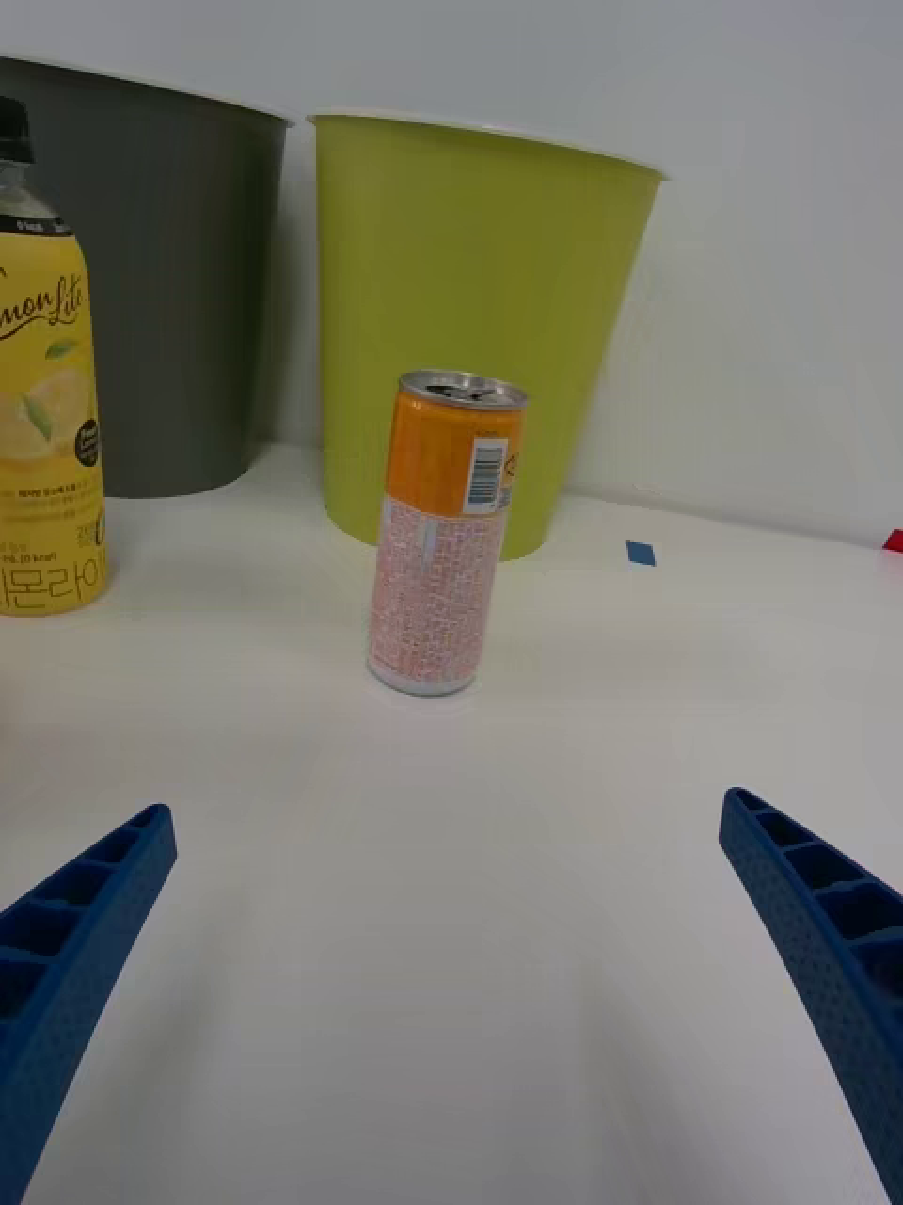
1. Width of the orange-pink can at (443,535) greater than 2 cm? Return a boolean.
true
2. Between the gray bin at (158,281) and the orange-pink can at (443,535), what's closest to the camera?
The orange-pink can is the nearer one.
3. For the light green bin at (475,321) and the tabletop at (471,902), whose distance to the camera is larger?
I think the light green bin.
